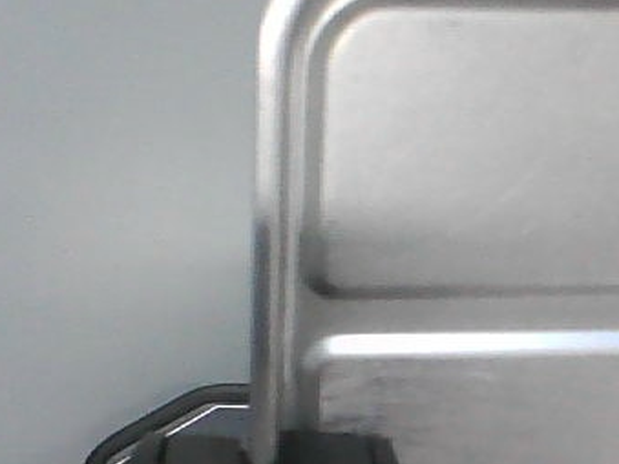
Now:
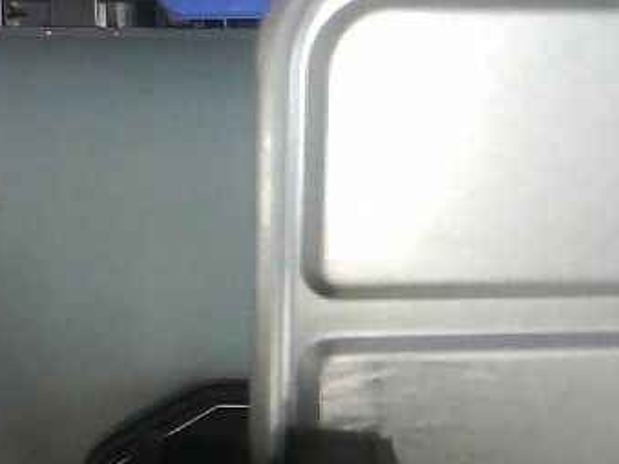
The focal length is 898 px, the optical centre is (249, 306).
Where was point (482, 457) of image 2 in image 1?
[474, 460]
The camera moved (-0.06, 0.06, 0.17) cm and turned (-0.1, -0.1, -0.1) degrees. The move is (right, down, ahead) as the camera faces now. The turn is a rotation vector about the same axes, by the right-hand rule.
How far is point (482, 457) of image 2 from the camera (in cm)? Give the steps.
Match in image 1: (474, 460)
Lens distortion: small
Corrected for the turn = (474, 460) rotated by (0.1, 0.1, 0.1) degrees = (475, 459)
Parallax in x = 475 - 482 = -7 px, too small to triangulate
Depth ≈ 13.5 cm
